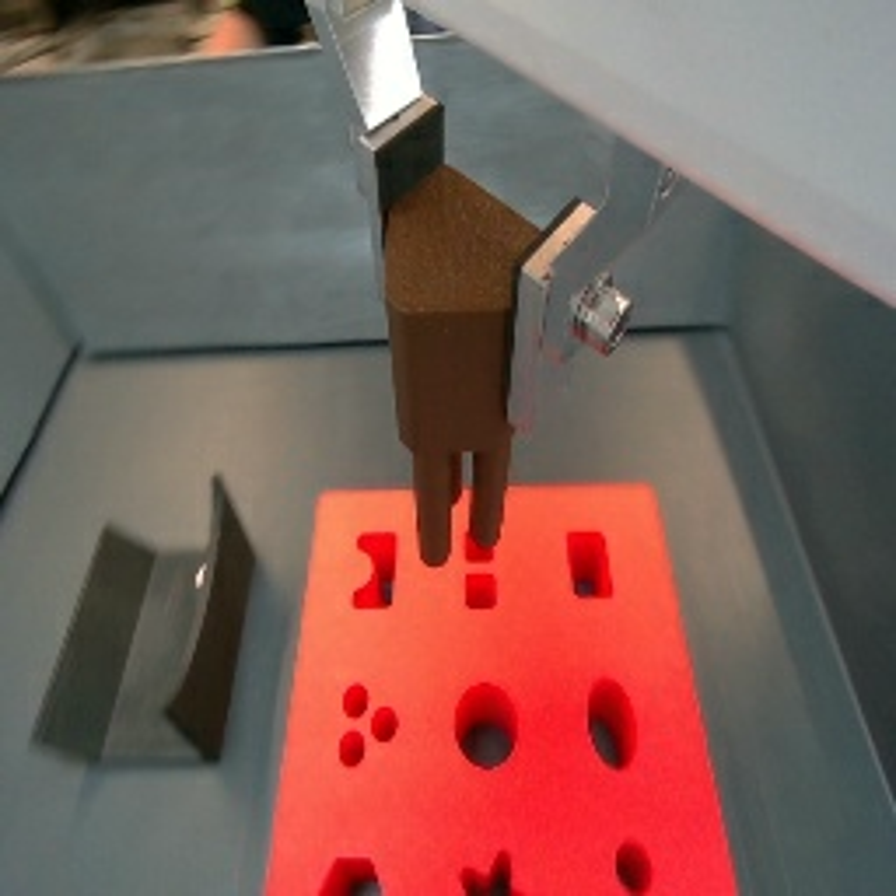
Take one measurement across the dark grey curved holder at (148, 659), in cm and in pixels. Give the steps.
Actual size ≈ 11.0 cm
Edge pixels: (78, 606), (240, 634)
Size in the image = √((240 − 78)² + (634 − 606)²) = 164 px
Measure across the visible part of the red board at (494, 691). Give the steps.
Actual size ≈ 22.6 cm
Edge pixels: (295, 691), (694, 691)
Size in the image = 694 − 295 = 399 px
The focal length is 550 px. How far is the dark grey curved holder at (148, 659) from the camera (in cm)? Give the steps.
Distance = focal length × actual size ÷ size in the image = 550 × 11.0 ÷ 164 = 36.9 cm
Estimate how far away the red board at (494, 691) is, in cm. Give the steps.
Distance = focal length × actual size ÷ size in the image = 550 × 22.6 ÷ 399 = 31.2 cm
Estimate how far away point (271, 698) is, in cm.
36.8
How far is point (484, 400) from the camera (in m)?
0.148
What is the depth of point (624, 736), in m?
0.313
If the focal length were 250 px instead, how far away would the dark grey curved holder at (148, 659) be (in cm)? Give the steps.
Distance = focal length × actual size ÷ size in the image = 250 × 11.0 ÷ 164 = 16.8 cm
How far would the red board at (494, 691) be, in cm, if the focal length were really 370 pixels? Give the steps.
Distance = focal length × actual size ÷ size in the image = 370 × 22.6 ÷ 399 = 21.0 cm
